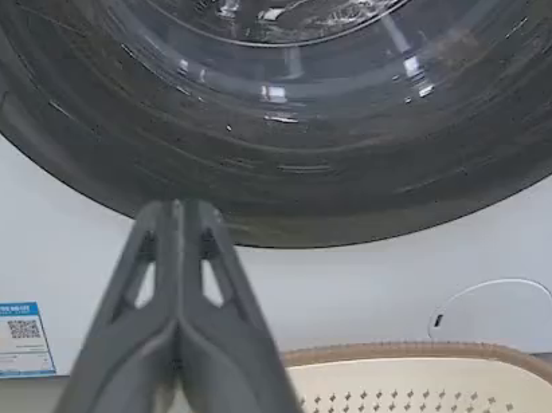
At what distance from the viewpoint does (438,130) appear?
0.454 metres

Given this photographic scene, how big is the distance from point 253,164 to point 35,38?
0.168 m

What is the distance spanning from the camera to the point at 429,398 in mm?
566

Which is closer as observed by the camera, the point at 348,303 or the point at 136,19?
the point at 136,19

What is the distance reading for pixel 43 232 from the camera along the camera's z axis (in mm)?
514

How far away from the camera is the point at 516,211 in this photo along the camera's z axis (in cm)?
55.7

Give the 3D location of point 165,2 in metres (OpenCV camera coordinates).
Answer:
(-0.077, -0.141, 0.440)

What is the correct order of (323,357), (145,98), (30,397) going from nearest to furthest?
(145,98), (323,357), (30,397)

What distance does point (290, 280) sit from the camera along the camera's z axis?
579 mm

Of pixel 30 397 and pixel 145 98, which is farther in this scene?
pixel 30 397

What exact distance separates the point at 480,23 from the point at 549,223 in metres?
0.199

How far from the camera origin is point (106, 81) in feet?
1.356

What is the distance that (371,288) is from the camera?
23.53 inches

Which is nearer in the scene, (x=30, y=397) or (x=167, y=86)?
(x=167, y=86)

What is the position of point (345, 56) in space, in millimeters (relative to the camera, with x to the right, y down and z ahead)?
(48, -109, 485)

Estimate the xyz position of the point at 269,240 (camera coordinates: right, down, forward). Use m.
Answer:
(-0.008, 0.026, 0.497)

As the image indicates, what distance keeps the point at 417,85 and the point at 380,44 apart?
4.2 cm

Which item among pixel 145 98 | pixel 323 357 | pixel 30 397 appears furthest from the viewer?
pixel 30 397

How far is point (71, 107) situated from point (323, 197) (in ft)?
0.610

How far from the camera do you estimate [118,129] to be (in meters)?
0.428

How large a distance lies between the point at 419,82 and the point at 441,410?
0.281m

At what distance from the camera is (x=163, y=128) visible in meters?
0.437

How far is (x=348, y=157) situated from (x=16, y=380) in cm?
43.8
